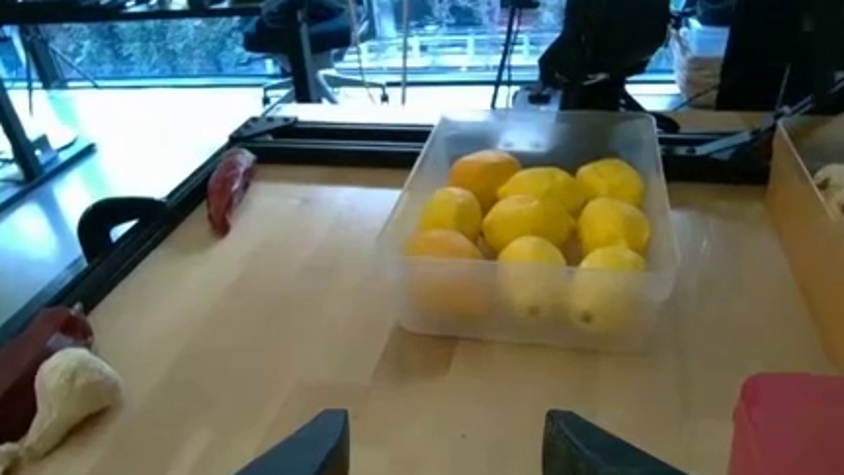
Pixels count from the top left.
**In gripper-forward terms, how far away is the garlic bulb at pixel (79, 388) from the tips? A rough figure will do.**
roughly 246mm

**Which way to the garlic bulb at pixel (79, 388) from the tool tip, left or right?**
left

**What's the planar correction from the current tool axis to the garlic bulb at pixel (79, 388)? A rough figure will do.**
left: 200mm, down: 108mm

